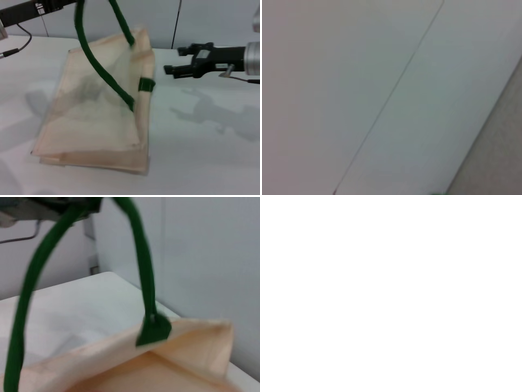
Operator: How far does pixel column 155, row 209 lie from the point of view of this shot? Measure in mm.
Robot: About 524 mm.
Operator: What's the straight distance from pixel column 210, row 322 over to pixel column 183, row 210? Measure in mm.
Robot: roughly 214 mm
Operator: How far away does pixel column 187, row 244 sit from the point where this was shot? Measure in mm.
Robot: Close to 471 mm.
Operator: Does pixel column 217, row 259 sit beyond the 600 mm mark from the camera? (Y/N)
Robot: N.
